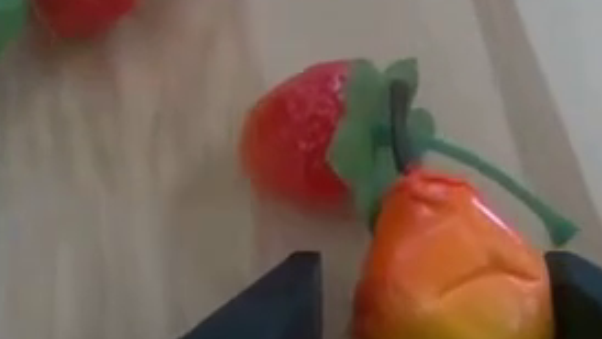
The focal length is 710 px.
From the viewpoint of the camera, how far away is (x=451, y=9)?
5.58 inches

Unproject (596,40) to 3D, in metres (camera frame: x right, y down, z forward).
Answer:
(0.061, -0.027, 0.141)

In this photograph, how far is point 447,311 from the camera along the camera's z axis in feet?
0.286

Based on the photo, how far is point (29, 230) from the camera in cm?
11.9

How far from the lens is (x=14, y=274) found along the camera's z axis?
0.117m

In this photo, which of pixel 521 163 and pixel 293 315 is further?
pixel 521 163

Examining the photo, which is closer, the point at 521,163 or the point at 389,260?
the point at 389,260

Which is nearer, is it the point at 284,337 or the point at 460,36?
the point at 284,337

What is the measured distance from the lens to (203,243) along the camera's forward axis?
4.73 inches

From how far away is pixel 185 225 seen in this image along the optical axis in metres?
0.121

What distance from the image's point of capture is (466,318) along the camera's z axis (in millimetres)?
87

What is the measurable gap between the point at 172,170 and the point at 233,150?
0.43 inches

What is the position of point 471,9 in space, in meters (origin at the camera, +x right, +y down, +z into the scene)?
(0.035, -0.033, 0.142)

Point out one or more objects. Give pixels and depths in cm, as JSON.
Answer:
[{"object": "orange fruit", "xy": [451, 282], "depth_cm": 8.8}]

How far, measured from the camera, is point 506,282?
0.089 m

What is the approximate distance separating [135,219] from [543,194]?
0.236 ft

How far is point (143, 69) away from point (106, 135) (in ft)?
0.047
